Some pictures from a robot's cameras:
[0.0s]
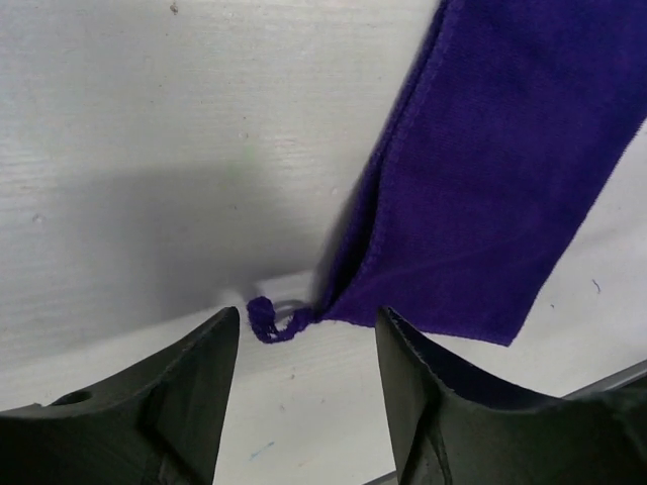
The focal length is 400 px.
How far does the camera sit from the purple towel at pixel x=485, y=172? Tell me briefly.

17.9 centimeters.

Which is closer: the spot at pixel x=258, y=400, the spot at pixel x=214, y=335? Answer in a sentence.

The spot at pixel x=214, y=335 is closest.

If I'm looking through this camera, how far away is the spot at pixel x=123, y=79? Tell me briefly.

About 10.9 centimeters from the camera.

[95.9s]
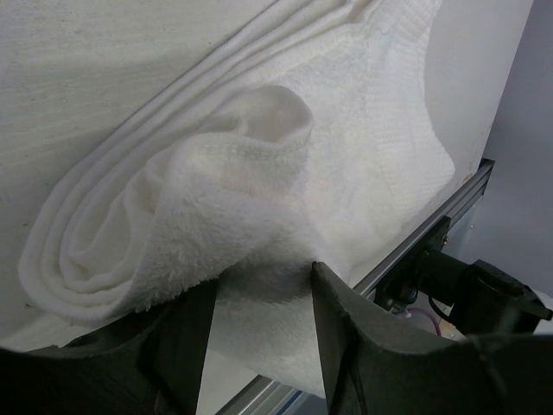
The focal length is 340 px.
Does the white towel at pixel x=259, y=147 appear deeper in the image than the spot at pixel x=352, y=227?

Nope.

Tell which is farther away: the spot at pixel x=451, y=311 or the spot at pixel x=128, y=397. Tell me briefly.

Farther: the spot at pixel x=451, y=311

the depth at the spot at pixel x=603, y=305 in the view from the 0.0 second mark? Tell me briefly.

31.0 centimeters.

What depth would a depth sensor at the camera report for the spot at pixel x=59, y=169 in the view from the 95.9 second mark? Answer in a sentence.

The spot at pixel x=59, y=169 in the view from the 95.9 second mark sits about 11.7 centimeters away.

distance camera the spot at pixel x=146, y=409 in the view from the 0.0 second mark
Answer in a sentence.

Its depth is about 7.0 centimeters.

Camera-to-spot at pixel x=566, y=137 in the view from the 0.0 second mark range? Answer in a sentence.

Its depth is about 19.0 centimeters.

